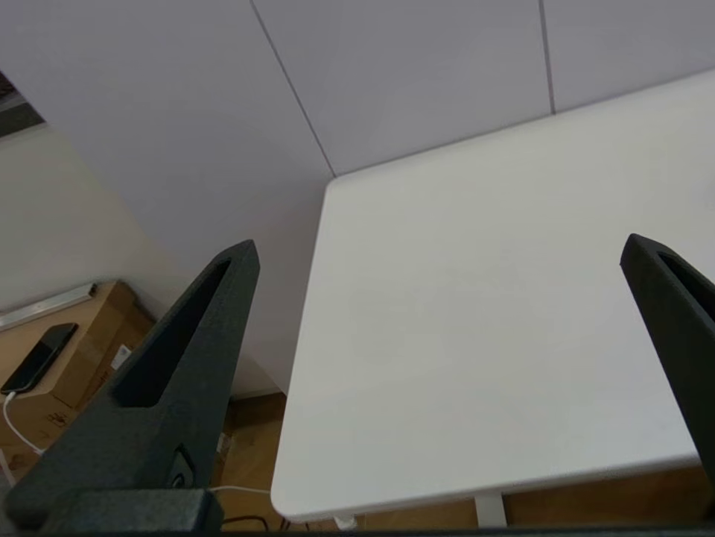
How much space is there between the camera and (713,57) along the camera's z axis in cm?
70.3

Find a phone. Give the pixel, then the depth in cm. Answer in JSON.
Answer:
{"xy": [39, 357], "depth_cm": 105.6}

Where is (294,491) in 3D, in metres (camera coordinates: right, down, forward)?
(-0.060, 0.215, 0.470)

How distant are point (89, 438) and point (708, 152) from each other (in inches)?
29.16

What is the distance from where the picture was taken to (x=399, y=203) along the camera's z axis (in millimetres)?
757

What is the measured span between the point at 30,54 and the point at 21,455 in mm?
849

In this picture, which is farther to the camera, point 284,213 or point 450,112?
point 284,213

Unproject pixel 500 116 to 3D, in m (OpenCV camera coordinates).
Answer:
(0.244, -0.258, 0.797)

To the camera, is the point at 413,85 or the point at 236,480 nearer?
the point at 413,85

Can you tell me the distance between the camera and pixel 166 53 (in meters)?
0.767

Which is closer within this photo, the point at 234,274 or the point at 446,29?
the point at 234,274

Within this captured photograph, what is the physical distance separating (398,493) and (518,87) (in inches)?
25.16

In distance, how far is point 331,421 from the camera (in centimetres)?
51.3

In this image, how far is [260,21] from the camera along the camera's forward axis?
72.5 cm

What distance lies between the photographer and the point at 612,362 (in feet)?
1.432

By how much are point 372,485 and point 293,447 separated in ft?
0.333

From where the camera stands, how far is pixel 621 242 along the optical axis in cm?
53.4

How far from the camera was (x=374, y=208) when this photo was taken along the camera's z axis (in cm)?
77.6
